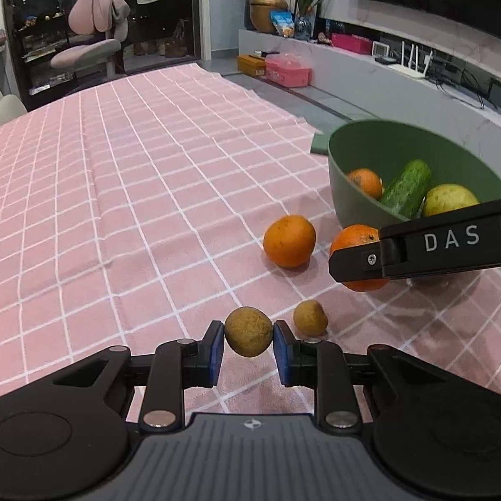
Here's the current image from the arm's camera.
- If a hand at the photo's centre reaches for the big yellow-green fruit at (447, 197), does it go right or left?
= right
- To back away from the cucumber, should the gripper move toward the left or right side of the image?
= left
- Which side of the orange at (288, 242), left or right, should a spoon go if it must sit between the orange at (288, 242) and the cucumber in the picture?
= right
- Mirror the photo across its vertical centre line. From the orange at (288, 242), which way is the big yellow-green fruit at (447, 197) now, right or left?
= left
